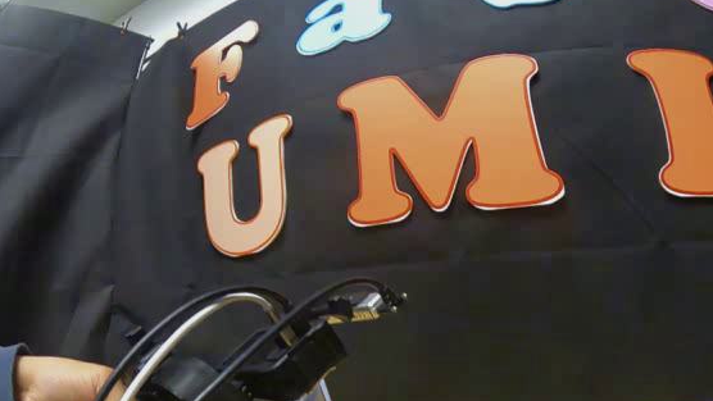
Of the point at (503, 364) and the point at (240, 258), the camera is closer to the point at (503, 364).
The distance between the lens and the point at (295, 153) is 812 mm.
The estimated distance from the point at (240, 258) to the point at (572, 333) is 668 mm.
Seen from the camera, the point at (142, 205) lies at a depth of 985 mm.
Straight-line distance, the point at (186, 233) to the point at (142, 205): 176 mm.
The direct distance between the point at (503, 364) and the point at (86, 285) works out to 1022 mm.
